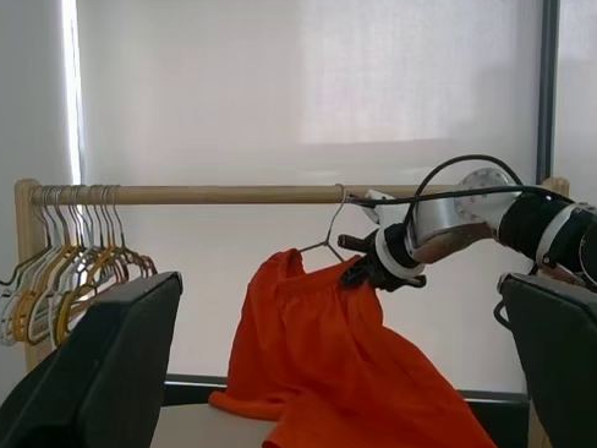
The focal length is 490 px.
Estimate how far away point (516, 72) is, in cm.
96.2
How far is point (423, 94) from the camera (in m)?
0.983
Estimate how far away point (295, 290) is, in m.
0.681
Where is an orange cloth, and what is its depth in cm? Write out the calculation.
Location: (371, 421)
Edges: (235, 336), (471, 412)
Span in the image = sqrt((471 - 235)**2 + (412 - 336)**2) = 248 px
True span ~ 34.3 cm
Distance from the camera = focal length * true span / span in the image = 490 * 34.3 / 248 = 67.8 cm
